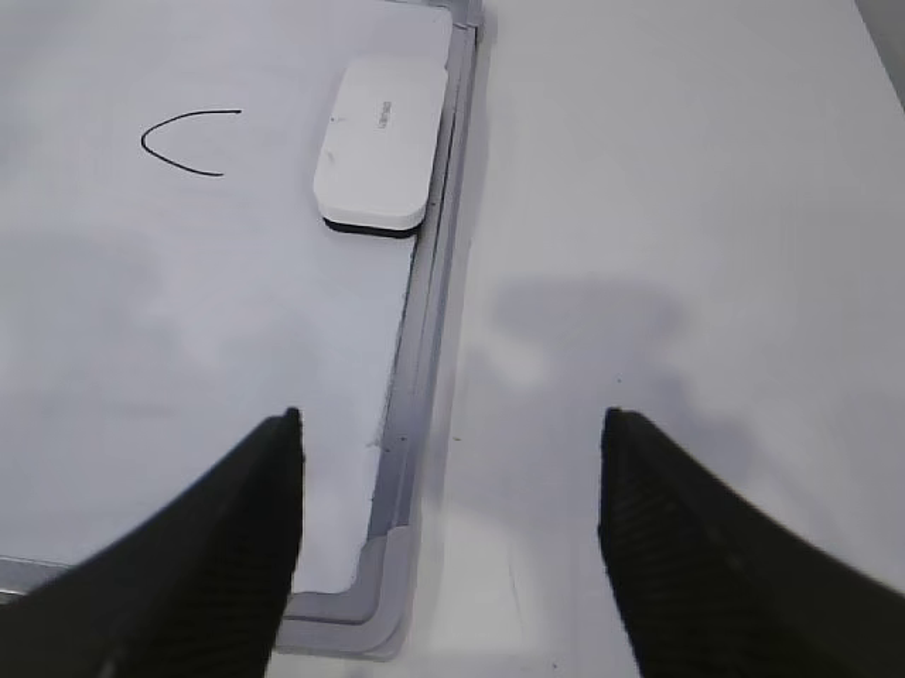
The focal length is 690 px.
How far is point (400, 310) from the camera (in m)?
0.355
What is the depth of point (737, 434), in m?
0.343
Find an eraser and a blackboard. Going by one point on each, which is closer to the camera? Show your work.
Eraser: pixel (378, 140), depth: about 38.0 cm
Blackboard: pixel (410, 423), depth: about 32.2 cm
Depths: 32.2 < 38.0
Answer: blackboard
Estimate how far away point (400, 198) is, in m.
0.362
